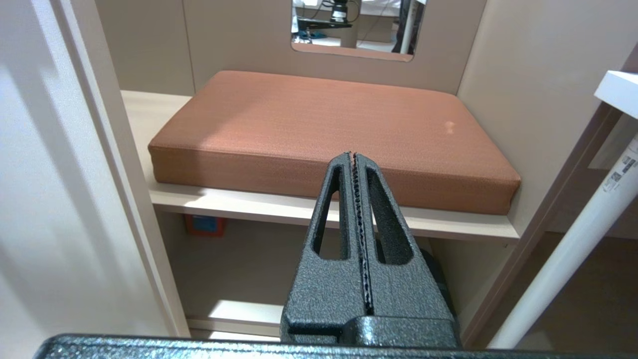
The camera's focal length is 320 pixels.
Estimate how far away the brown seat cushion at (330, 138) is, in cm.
63.4
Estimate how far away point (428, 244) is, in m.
1.051
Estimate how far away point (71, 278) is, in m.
0.530
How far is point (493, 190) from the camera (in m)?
0.593
